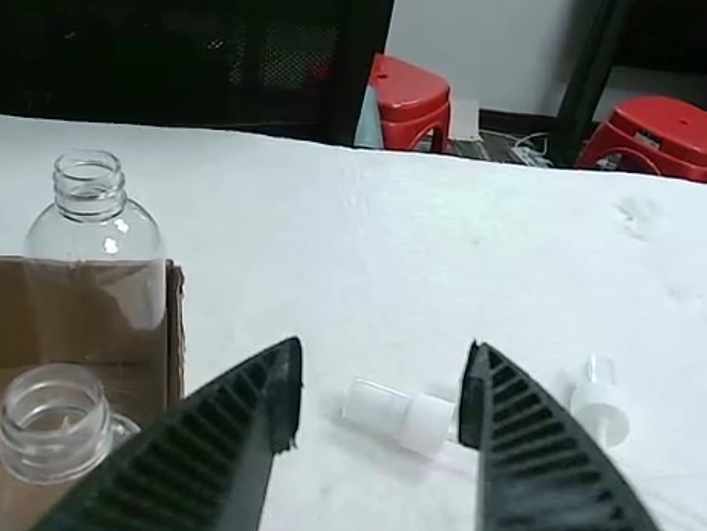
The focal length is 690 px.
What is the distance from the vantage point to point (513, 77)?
2175 mm

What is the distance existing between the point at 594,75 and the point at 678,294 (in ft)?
5.55

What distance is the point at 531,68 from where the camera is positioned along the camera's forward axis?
2.15m

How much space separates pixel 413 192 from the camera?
495 millimetres

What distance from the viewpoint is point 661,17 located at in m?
1.93

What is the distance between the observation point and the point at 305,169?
1.613 feet

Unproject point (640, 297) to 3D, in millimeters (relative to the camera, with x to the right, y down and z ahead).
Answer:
(181, 20, 440)

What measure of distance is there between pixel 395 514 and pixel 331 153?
1.001 feet

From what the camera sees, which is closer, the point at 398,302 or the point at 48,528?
the point at 48,528

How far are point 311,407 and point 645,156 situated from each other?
1.47 metres

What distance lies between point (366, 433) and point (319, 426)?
22 mm

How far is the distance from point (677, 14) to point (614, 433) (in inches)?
76.20

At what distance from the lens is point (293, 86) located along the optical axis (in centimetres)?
67.9

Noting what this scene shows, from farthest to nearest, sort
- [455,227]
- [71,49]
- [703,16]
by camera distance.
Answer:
[703,16] → [71,49] → [455,227]

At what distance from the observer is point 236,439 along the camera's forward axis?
0.11 m

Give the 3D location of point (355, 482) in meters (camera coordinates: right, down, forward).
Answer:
(0.001, 0.090, 0.287)

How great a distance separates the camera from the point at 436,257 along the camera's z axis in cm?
43.2

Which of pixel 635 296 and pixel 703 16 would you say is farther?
pixel 703 16

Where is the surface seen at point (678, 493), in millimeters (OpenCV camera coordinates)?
(148, 104, 318)

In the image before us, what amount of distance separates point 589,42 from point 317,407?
1941 millimetres

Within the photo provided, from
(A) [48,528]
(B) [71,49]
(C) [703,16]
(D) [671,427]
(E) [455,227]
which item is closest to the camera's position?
(A) [48,528]

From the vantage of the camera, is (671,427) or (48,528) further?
(671,427)

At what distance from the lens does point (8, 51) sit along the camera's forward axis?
61.7cm
